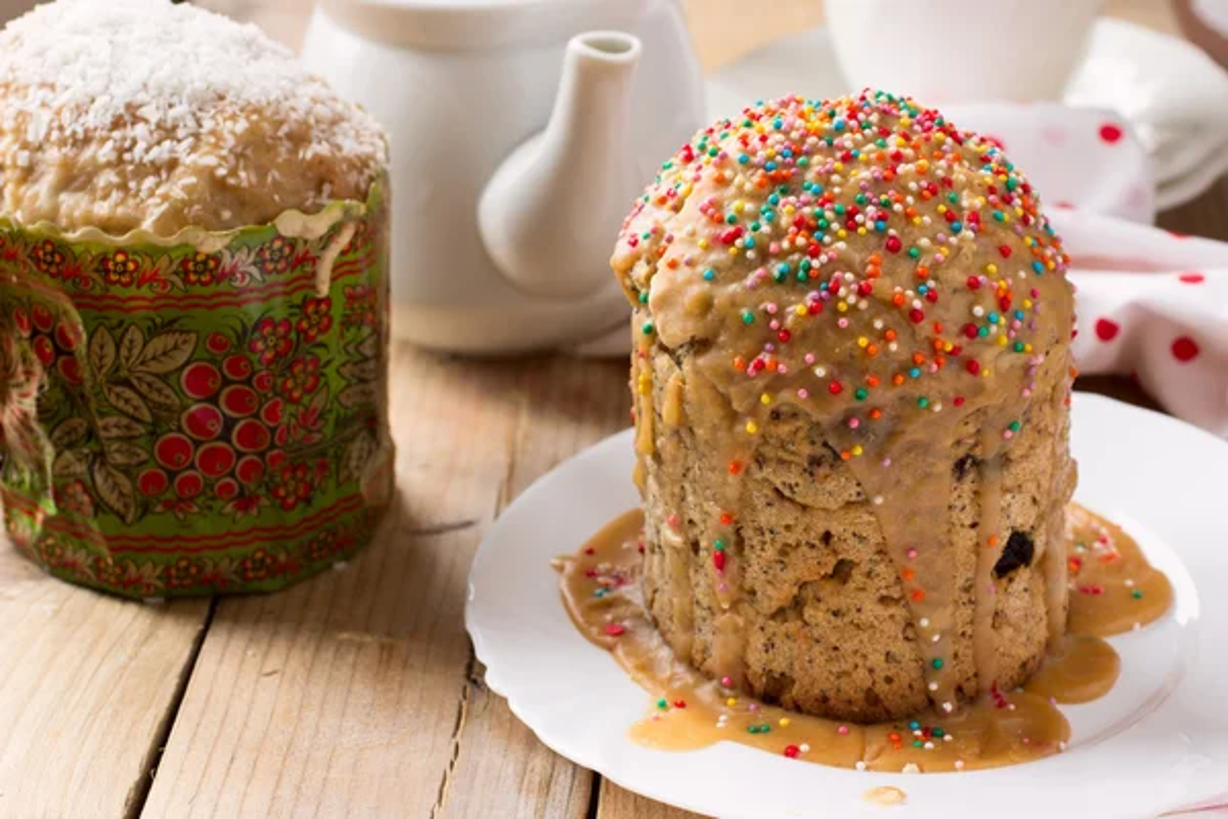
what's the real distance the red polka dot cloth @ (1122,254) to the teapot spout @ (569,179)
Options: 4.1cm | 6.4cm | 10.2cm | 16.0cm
16.0cm
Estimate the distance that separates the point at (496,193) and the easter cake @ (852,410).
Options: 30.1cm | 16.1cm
16.1cm
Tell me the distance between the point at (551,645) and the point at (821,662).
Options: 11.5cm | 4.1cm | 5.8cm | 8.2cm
5.8cm
